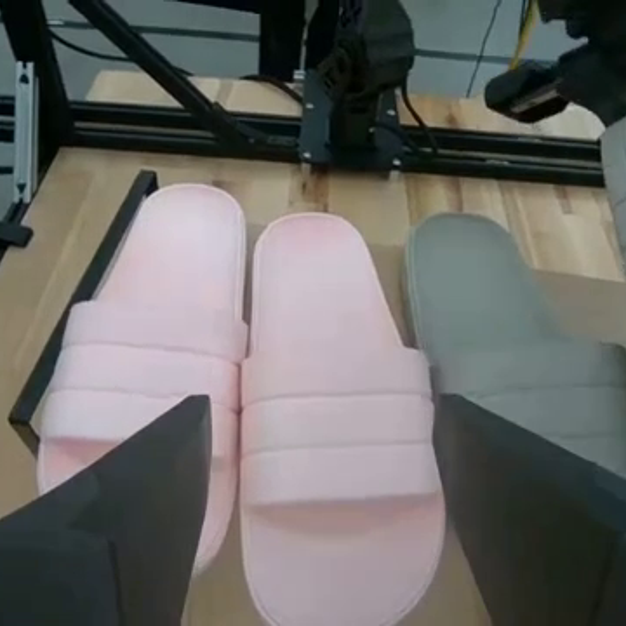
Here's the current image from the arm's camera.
Q: Camera's view: is rightward or leftward the way to push the grey slide @ (550, 379) so it ends up touching the pale pink slide @ (341, 501)?
A: Leftward.
Q: Suppose something hits the grey slide @ (550, 379) on the side next to the pale pink slide @ (341, 501). Does the grey slide @ (550, 379) move right or left in the image?
A: Right.
Q: If the items were numbered upward starting from the bottom of the picture, which of the grey slide @ (550, 379) or the pale pink slide @ (341, 501) gets the larger number?
A: The grey slide.
